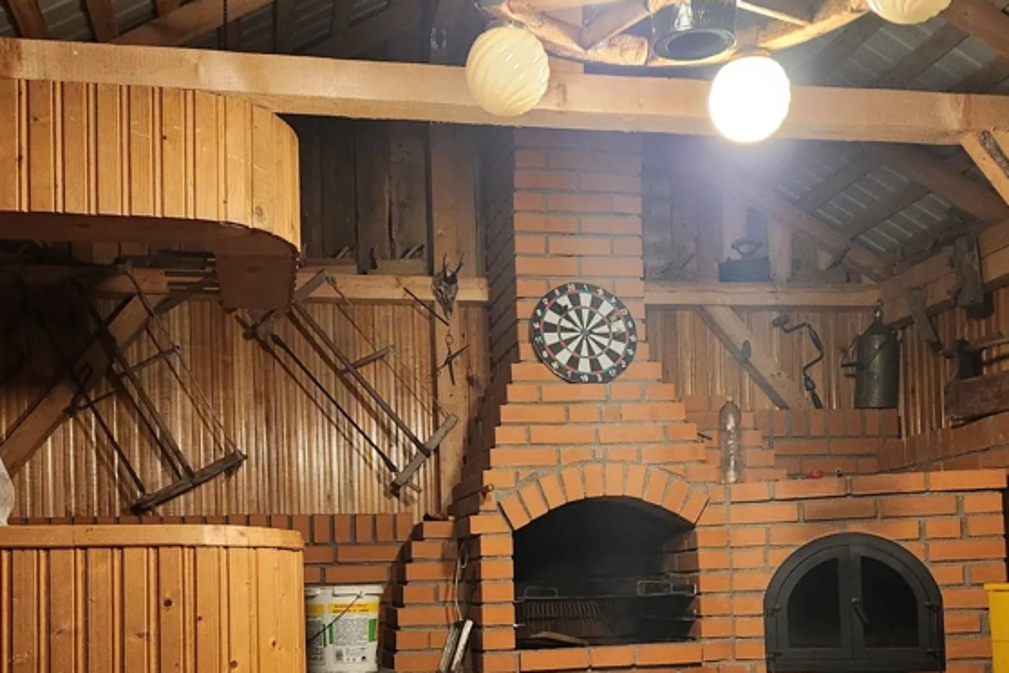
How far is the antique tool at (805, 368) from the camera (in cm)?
544.2
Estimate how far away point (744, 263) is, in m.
5.372
